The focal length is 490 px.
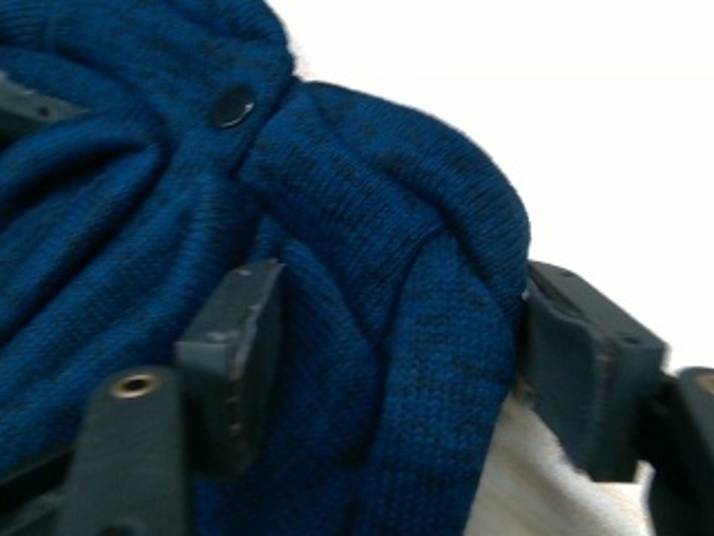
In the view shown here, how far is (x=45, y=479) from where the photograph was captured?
0.203 feet

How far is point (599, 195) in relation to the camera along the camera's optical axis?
0.391ft

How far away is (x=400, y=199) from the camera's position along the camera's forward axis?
0.086 metres

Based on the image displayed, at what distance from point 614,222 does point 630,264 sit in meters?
0.011

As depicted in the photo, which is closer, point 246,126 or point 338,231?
point 338,231

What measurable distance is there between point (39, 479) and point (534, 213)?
0.362 feet

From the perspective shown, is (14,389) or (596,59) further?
(596,59)

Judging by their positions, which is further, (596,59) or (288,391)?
(596,59)

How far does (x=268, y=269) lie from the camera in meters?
0.085

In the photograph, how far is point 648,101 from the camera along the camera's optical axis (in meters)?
0.126

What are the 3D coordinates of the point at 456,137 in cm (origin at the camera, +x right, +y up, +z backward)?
(1.8, 2.4, -8.8)

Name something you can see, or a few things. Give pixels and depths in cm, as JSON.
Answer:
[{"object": "sweater", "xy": [50, 224], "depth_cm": 9.4}]

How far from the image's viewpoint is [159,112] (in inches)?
3.97

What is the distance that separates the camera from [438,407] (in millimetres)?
73

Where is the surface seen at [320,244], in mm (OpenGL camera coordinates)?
(-7, 4, -89)

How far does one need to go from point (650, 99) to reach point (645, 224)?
0.036 m

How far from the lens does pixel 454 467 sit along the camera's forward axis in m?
0.071

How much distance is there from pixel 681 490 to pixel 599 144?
0.293 feet
